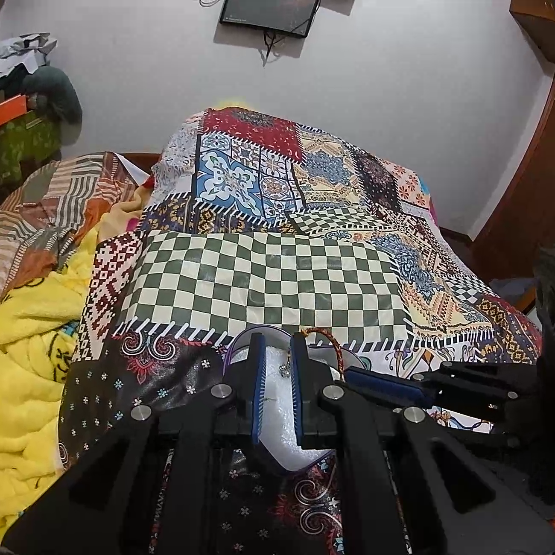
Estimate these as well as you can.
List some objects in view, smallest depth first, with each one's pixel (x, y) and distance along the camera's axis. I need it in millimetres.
white glittery pouch: [275, 431], 132 mm
patchwork bedspread: [253, 217], 411 mm

